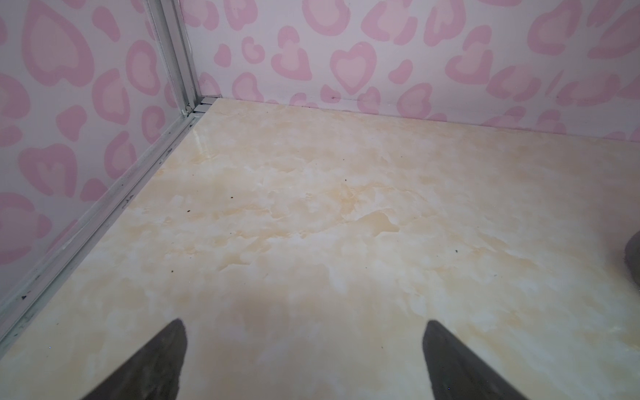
Which lies at the greater depth: the tabletop located at <302, 203> or the spot at <457, 169>? spot at <457, 169>
Which lies at the greater depth: the spot at <434, 379> or the spot at <147, 325>? spot at <147, 325>
Which lies at the greater depth: the spot at <237, 346> or the spot at <108, 24>? spot at <108, 24>
Which lies at the greater depth: the spot at <565, 159> or the spot at <255, 161>? spot at <565, 159>
I need the actual distance from the spot at <237, 346> to the tabletop located at <302, 203>, not the on-screen one. I need it in cm. Number only. 14.0
What's the length of the vector from the spot at <457, 169> to the spot at <147, 325> (cm)? Number only. 36.6
In the actual world, the spot at <108, 24> is how far from the spot at <255, 161> (cm)? Number only. 24.2
